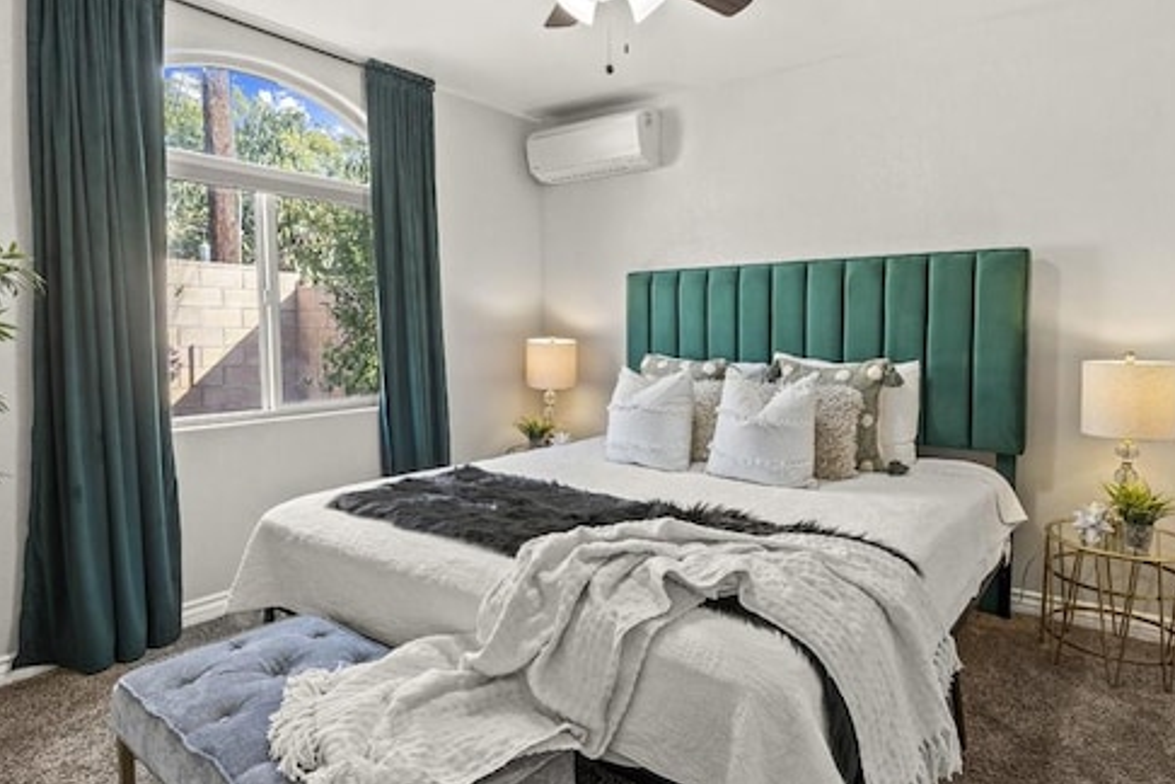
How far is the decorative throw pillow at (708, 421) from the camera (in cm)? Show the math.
Edge pixels: (708, 380), (704, 462)
Real span ≈ 37.0 cm
Span in the image = √((708 − 704)² + (462 − 380)²) = 82 px
Focal length ≈ 730 px
Distance = focal length × real span ÷ span in the image = 730 × 37.0 ÷ 82 = 329.4 cm
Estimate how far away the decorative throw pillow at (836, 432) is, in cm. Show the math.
Edge pixels: (840, 384), (833, 480)
Real span ≈ 38.3 cm
Span in the image = √((840 − 833)² + (480 − 384)²) = 96 px
Distance = focal length × real span ÷ span in the image = 730 × 38.3 ÷ 96 = 291.2 cm
